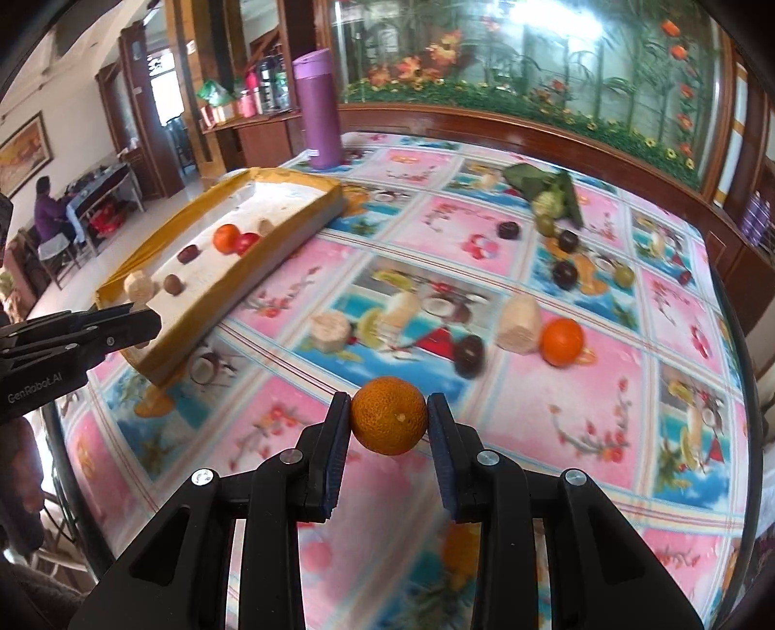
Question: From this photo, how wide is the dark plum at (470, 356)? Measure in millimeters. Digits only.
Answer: 22

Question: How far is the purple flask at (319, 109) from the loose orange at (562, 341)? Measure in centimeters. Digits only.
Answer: 47.5

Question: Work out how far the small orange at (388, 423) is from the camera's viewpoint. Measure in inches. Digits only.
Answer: 4.2

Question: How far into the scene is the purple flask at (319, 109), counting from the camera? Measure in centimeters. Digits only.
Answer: 38.6

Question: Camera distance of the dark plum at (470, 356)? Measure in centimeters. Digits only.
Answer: 18.2

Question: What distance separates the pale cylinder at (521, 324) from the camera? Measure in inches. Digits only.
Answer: 7.2

